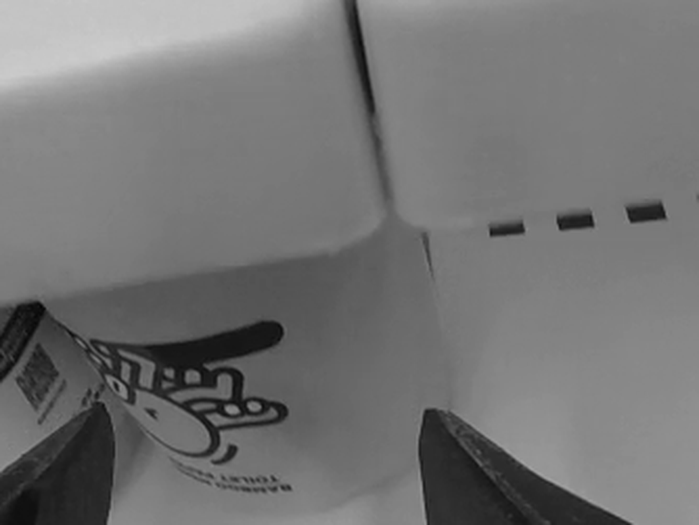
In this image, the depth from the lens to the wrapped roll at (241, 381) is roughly 0.195 m.
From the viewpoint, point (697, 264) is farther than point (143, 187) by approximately 0.224 m.
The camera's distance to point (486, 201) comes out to 0.064 m.
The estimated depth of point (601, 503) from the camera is 0.234 m.
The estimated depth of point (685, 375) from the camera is 0.258 m.
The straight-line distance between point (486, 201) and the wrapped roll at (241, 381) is 0.140 m.
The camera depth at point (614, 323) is 0.275 m.
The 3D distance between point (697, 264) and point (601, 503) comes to 0.097 m.
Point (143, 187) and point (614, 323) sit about 0.238 m from each other.
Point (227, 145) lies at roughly 0.060 m from the camera.
